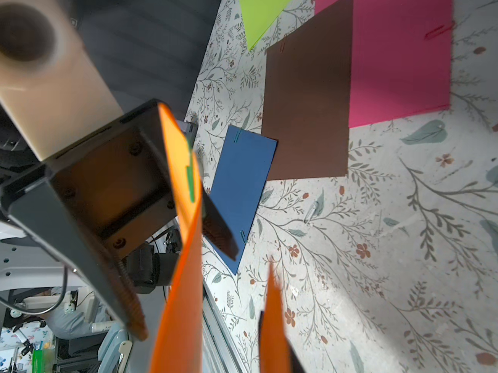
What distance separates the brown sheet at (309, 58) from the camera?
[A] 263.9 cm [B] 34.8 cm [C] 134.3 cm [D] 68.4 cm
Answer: [B]
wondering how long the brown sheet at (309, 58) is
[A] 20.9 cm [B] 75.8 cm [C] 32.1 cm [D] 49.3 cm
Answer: [A]
